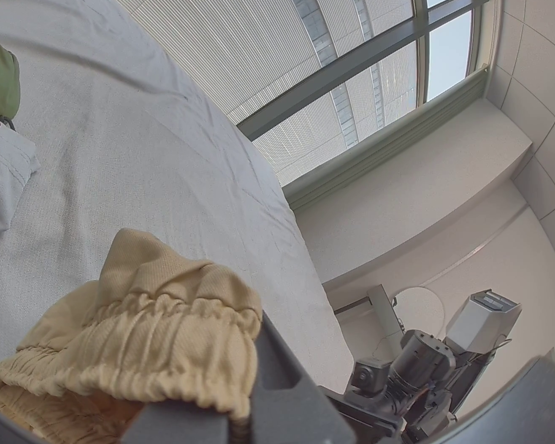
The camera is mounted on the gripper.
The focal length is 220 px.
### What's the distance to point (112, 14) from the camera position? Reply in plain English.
Its depth is about 1.2 ft.

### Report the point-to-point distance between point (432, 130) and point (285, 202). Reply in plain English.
I get 6.1 ft.

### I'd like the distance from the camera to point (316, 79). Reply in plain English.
The depth is 4.2 ft.

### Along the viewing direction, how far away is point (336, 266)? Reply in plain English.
About 6.8 ft.

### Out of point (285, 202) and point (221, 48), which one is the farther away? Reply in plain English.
The farther one is point (285, 202).

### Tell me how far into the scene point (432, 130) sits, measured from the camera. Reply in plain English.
That's 6.5 ft.

